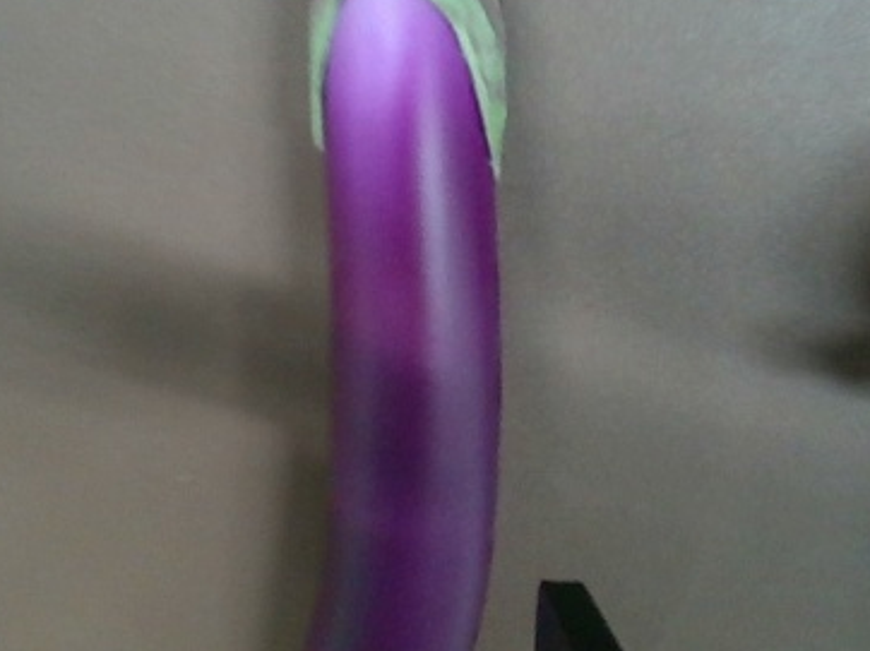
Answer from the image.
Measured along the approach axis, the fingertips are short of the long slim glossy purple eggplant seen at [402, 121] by 1.6 cm.
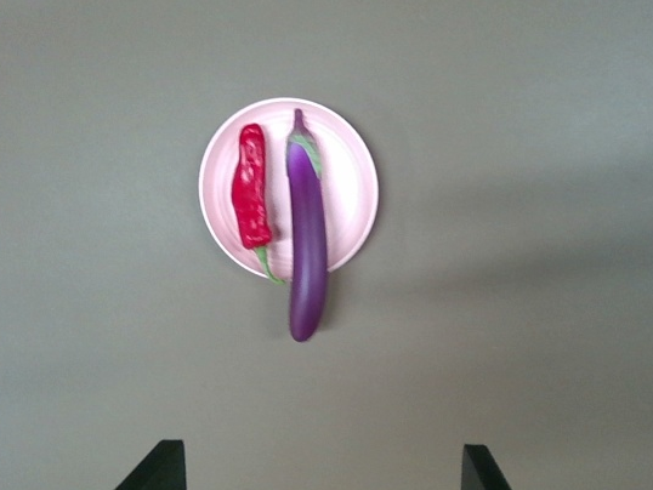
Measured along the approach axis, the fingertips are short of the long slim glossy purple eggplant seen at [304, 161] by 34.9 cm.
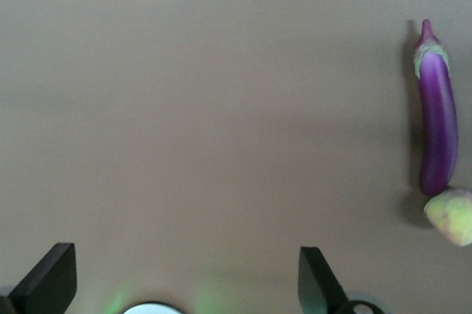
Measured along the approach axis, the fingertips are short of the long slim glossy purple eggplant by 32.6 cm.
